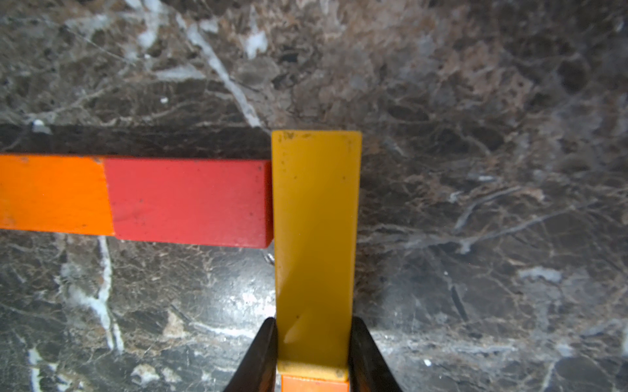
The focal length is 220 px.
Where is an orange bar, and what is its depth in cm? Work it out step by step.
Position in the image: (53, 188)
Endpoints: (55, 231), (58, 155)
Size in pixels = sqrt((58 - 55)^2 + (231 - 155)^2) = 76 px
Physical size: about 2.9 cm
Depth = focal length * physical size / size in pixels = 220 * 2.9 / 76 = 8.4 cm
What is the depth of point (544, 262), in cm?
8.6
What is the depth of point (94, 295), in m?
0.111
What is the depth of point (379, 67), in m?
0.078
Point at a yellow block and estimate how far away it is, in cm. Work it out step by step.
Position in the image: (315, 157)
Endpoints: (275, 255), (354, 255)
Size in pixels = 354 - 275 = 79 px
Physical size: about 2.8 cm
Depth = focal length * physical size / size in pixels = 220 * 2.8 / 79 = 7.8 cm
